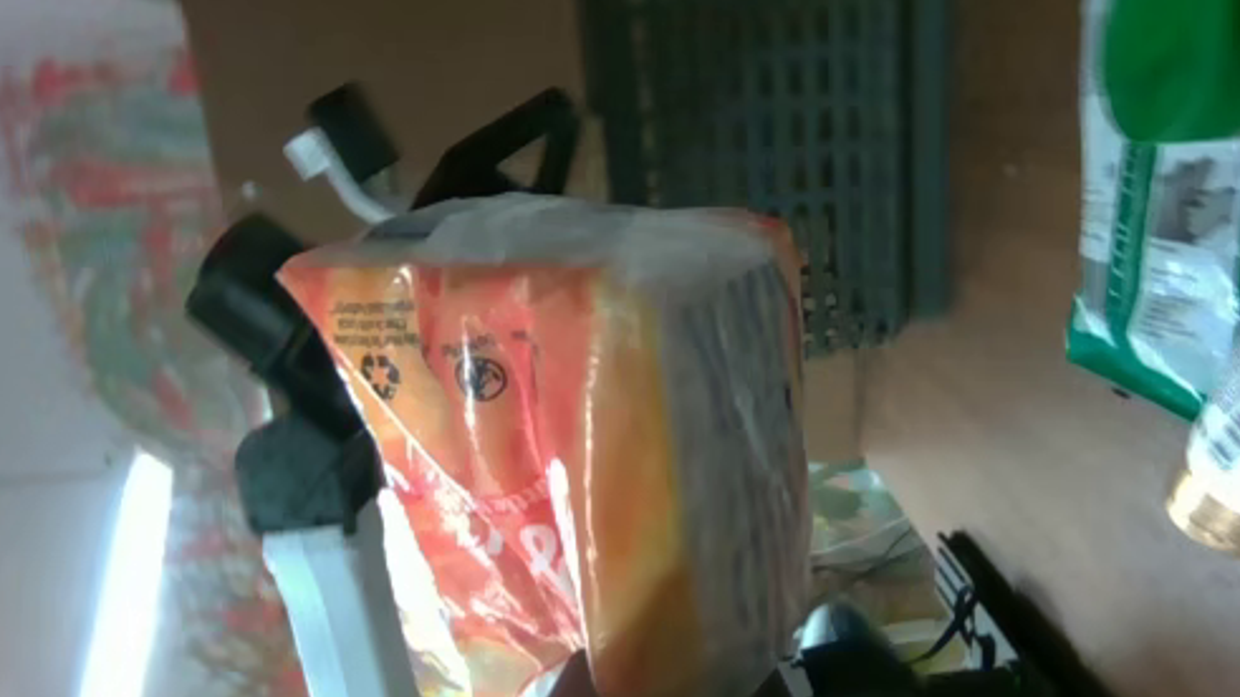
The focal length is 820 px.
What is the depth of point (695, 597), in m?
0.075
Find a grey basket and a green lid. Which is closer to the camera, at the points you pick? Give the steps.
Grey basket: at (763, 46), depth ≈ 61.8 cm
Green lid: at (1208, 23), depth ≈ 23.1 cm
Compare the depths: 23.1 < 61.8
Closer: green lid
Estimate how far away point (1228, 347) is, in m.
0.334
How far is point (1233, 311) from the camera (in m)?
0.329
